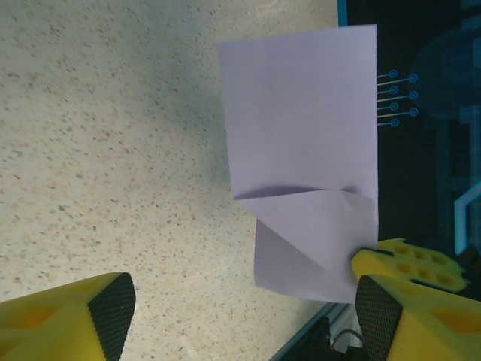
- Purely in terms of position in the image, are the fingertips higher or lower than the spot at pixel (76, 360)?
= higher
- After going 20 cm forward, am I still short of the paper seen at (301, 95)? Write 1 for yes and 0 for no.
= 0
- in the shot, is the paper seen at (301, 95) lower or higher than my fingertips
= higher
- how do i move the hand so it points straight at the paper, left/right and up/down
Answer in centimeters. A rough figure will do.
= 3 right; 4 up
